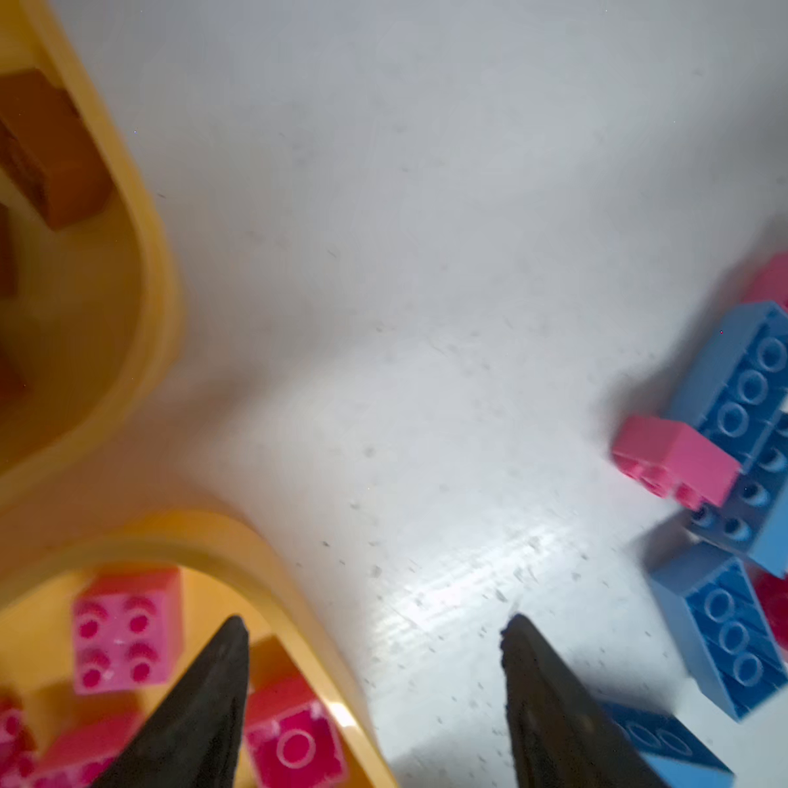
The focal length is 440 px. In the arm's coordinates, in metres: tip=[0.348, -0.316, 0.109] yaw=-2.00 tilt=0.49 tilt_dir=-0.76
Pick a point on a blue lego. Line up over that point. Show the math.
Blue lego: pixel (759, 523)
Spot straight below the gripper: (335, 509)
Error right in the picture: about 0.173 m
Error up in the picture: about -0.005 m
Picture right, in the arm's axes = (cos(yaw), sin(yaw)) = (cos(-2.00), sin(-2.00)) = (-0.416, -0.909)
Picture up, in the arm's axes = (-sin(yaw), cos(yaw)) = (0.909, -0.416)
Move = error right * picture right + error up * picture up = 0.173 * (-0.416, -0.909) + (-0.005) * (0.909, -0.416) = (-0.077, -0.155) m
New position = tip + move = (0.348, -0.316) + (-0.077, -0.155) = (0.271, -0.471) m
Length of the move = sqrt((-0.077)^2 + (-0.155)^2) = 0.173 m
Already lined up (within 0.02 m)? 0.173 >= 0.02, so no
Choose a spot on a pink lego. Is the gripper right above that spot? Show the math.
Pink lego: pixel (129, 611)
Spot straight below the gripper: (335, 509)
Error right in the picture: about -0.073 m
Error up in the picture: about -0.023 m
Picture right, in the arm's axes = (cos(yaw), sin(yaw)) = (cos(-2.00), sin(-2.00)) = (-0.416, -0.909)
Picture up, in the arm's axes = (-sin(yaw), cos(yaw)) = (0.909, -0.416)
Move = error right * picture right + error up * picture up = -0.073 * (-0.416, -0.909) + (-0.023) * (0.909, -0.416) = (0.009, 0.076) m
New position = tip + move = (0.348, -0.316) + (0.009, 0.076) = (0.357, -0.240) m
Length of the move = sqrt(0.009^2 + 0.076^2) = 0.077 m
Lined up (within 0.02 m)? 0.077 >= 0.02, so no
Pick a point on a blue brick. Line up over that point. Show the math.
Blue brick: pixel (702, 586)
Spot straight below the gripper: (335, 509)
Error right in the picture: about 0.159 m
Error up in the picture: about -0.034 m
Picture right, in the arm's axes = (cos(yaw), sin(yaw)) = (cos(-2.00), sin(-2.00)) = (-0.416, -0.909)
Picture up, in the arm's axes = (-sin(yaw), cos(yaw)) = (0.909, -0.416)
Move = error right * picture right + error up * picture up = 0.159 * (-0.416, -0.909) + (-0.034) * (0.909, -0.416) = (-0.097, -0.130) m
New position = tip + move = (0.348, -0.316) + (-0.097, -0.130) = (0.251, -0.446) m
Length of the move = sqrt((-0.097)^2 + (-0.130)^2) = 0.162 m
Already lined up (within 0.02 m)? 0.162 >= 0.02, so no
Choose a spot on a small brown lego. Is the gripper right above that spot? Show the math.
Small brown lego: pixel (41, 143)
Spot straight below the gripper: (335, 509)
Error right in the picture: about -0.093 m
Error up in the picture: about 0.118 m
Picture right, in the arm's axes = (cos(yaw), sin(yaw)) = (cos(-2.00), sin(-2.00)) = (-0.416, -0.909)
Picture up, in the arm's axes = (-sin(yaw), cos(yaw)) = (0.909, -0.416)
Move = error right * picture right + error up * picture up = -0.093 * (-0.416, -0.909) + 0.118 * (0.909, -0.416) = (0.146, 0.035) m
New position = tip + move = (0.348, -0.316) + (0.146, 0.035) = (0.494, -0.281) m
Length of the move = sqrt(0.146^2 + 0.035^2) = 0.150 m
Lined up (within 0.02 m)? 0.150 >= 0.02, so no
